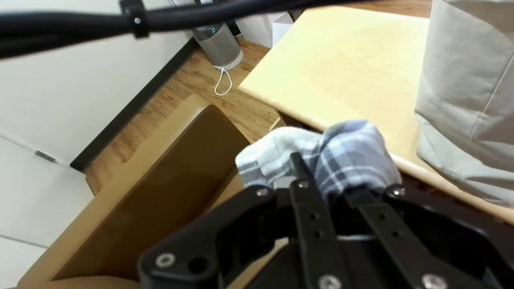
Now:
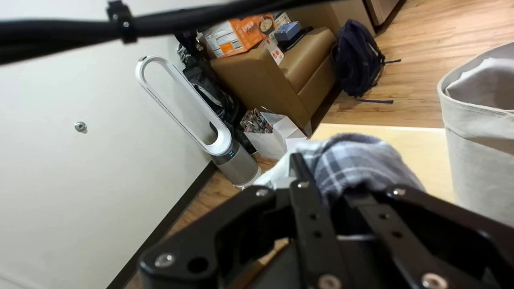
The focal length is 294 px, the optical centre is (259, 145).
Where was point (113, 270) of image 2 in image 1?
[90, 133]
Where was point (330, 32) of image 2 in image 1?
out of view
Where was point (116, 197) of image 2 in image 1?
[89, 61]
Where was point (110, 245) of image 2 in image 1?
[86, 109]
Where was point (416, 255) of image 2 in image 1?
on the gripper
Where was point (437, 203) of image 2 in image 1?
on the gripper
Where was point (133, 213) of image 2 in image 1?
[108, 80]
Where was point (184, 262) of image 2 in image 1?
on the gripper
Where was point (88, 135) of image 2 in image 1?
out of view
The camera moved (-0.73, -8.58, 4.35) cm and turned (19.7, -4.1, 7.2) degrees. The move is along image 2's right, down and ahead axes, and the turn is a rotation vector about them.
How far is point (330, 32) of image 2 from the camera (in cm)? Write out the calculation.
In image 1: out of view, so can't triangulate
Depth ~ 213.9 cm
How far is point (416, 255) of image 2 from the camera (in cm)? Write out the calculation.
In image 1: it moves with the camera, so can't triangulate
Depth ~ 7.8 cm
